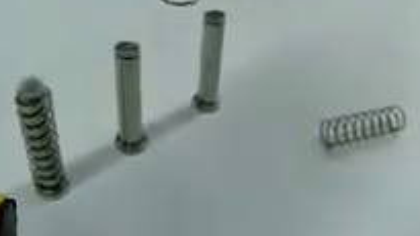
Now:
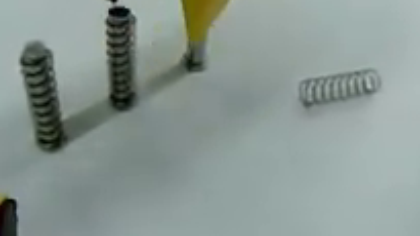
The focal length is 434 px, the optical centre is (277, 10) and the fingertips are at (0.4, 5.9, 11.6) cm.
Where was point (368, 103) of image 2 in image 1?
[393, 141]
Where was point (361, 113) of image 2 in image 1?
[386, 152]
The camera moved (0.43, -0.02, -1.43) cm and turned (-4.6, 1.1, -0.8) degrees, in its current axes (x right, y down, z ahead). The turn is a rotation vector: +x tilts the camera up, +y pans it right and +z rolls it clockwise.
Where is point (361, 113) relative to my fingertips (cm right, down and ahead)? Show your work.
Match in image 1: (386, 152)
Lens distortion: too large to triangulate
Depth ≈ 25.5 cm
Right of the camera ≈ 5.1 cm
Down from the camera ≈ 6.2 cm
Offset = (right, down, depth) − fingertips = (5.1, 6.2, 25.5) − (0.4, 5.9, 11.6) = (4.7, 0.3, 13.9) cm
Between the fingers? no
